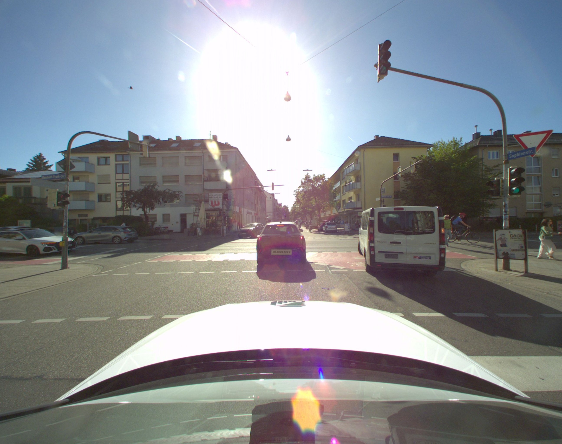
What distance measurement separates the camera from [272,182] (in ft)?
78.1

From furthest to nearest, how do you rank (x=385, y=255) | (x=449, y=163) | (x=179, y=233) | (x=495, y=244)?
1. (x=179, y=233)
2. (x=449, y=163)
3. (x=495, y=244)
4. (x=385, y=255)

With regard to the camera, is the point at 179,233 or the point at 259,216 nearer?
the point at 179,233

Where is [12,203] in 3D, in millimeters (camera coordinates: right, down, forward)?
(-34032, -2171, 26218)

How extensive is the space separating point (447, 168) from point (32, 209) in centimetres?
5297

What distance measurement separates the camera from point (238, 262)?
8.09 meters

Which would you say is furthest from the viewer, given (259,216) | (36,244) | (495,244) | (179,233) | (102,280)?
(259,216)

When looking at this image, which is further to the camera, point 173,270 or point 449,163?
point 449,163

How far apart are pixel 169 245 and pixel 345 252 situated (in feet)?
38.5

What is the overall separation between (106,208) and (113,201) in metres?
1.37

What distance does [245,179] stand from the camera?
125ft

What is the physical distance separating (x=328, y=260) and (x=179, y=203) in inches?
1145

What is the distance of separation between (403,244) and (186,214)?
31.6 meters

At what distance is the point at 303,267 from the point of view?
7121mm

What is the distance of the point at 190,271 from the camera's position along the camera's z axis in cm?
685

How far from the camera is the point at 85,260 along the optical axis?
9861 millimetres

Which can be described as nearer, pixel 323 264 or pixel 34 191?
pixel 323 264

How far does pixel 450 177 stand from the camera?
865 inches

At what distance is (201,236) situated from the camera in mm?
23737

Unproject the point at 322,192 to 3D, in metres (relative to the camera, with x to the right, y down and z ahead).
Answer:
(6.46, -4.86, 36.54)

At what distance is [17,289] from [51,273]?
2085mm

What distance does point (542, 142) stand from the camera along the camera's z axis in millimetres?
6261

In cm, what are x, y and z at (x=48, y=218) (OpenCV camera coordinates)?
(-3543, -30, 3154)
